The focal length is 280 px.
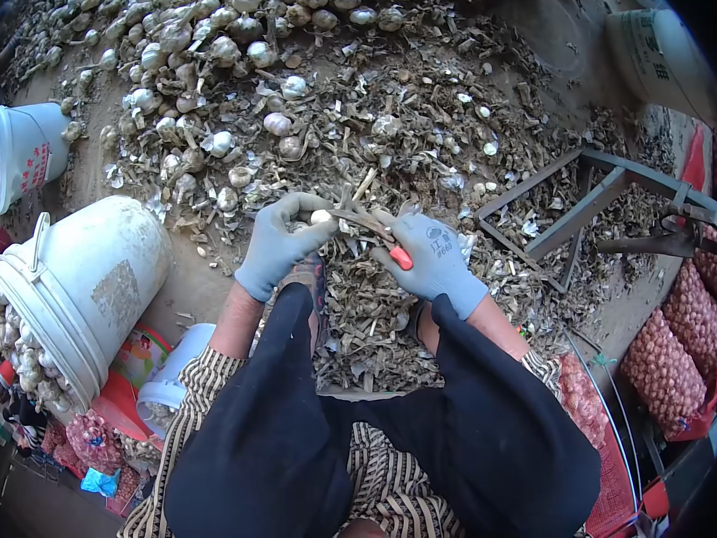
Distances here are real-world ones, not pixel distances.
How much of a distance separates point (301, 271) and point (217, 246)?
19.2cm

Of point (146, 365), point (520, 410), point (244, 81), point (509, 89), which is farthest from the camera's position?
point (146, 365)

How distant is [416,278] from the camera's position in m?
0.340

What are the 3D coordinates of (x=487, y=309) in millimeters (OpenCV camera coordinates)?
(172, 53, 337)

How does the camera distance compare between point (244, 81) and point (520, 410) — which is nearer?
point (520, 410)

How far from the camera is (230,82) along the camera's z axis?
350 mm

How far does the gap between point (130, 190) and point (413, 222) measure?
59.5cm

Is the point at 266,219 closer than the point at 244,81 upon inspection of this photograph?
Yes

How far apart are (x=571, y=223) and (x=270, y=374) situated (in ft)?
1.852

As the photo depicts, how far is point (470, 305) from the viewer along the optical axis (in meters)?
0.335

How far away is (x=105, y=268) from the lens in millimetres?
302

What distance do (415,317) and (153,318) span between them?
2.281 ft

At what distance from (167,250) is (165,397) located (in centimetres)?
31.8

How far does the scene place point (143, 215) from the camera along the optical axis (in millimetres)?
440

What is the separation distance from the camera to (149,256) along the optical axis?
1.413ft

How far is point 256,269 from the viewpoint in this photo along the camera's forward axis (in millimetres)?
301

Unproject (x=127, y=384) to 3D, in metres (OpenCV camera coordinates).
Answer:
(-0.553, 0.285, 0.449)

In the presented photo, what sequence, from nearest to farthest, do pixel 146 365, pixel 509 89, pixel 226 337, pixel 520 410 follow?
pixel 520 410
pixel 226 337
pixel 509 89
pixel 146 365

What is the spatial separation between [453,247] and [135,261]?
533mm

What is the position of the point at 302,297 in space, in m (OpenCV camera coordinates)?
(-0.069, 0.035, 0.334)

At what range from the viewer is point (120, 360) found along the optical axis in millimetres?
488

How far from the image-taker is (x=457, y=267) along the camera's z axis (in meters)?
0.341

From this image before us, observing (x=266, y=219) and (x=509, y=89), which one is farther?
(x=509, y=89)
